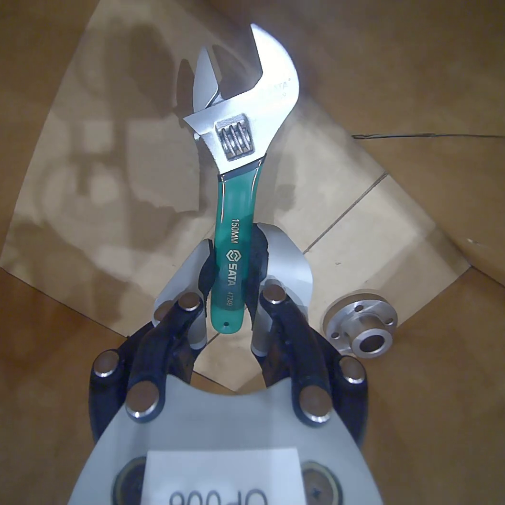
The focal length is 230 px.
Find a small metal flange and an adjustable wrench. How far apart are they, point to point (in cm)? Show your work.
Small metal flange: pixel (360, 329), depth: about 16.1 cm
Adjustable wrench: pixel (244, 129), depth: about 9.5 cm
Difference in the image plane: about 14.0 cm
Depth difference = 16.1 - 9.5 = 6.6 cm
Total distance = sqrt(difference in the image plane^2 + depth difference^2) = sqrt(14.0^2 + 6.6^2) = 15.5 cm
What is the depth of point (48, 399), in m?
0.133
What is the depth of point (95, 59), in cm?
11.4
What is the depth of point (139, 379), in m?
0.061
